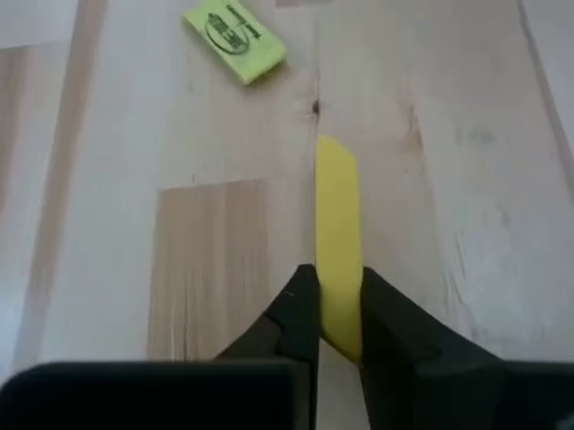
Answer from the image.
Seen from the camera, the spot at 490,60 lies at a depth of 0.13 m.
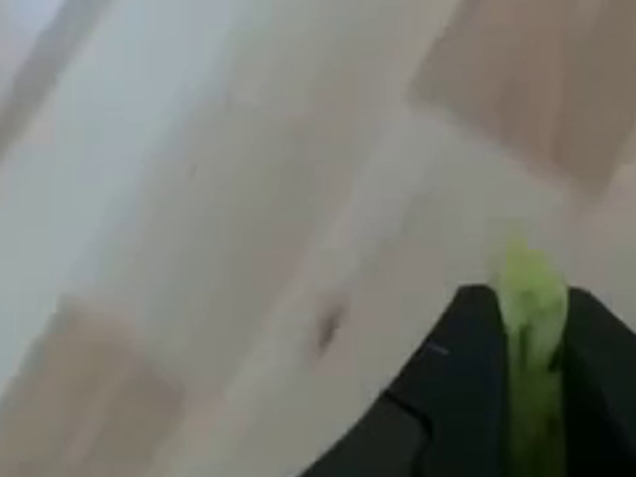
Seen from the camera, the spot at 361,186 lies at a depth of 0.18 m.
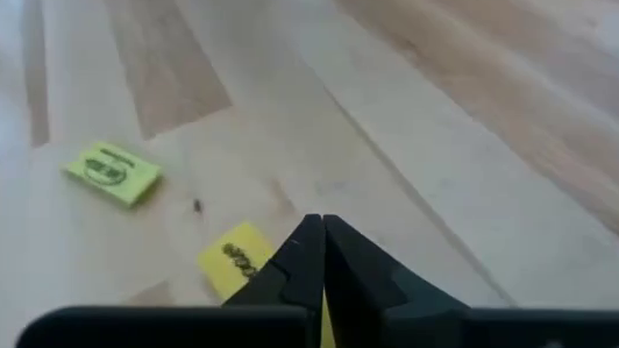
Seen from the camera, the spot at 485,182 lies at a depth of 0.15 m.
